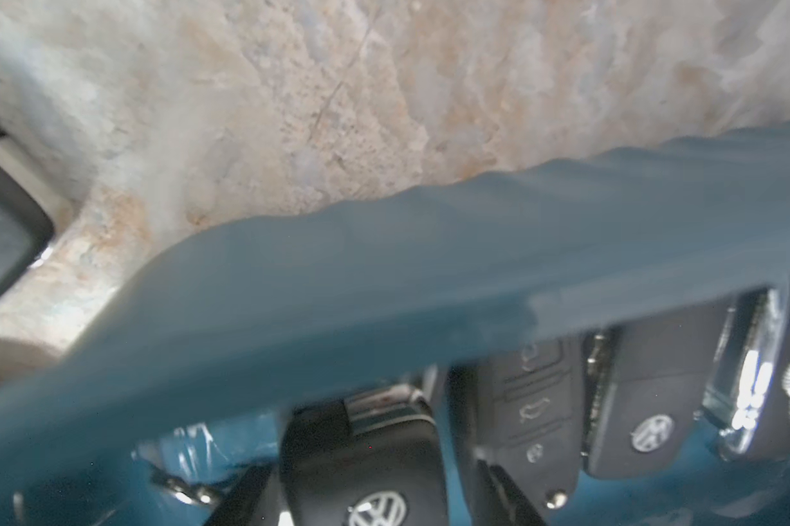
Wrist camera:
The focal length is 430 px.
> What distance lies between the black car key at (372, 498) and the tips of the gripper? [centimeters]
0.9cm.
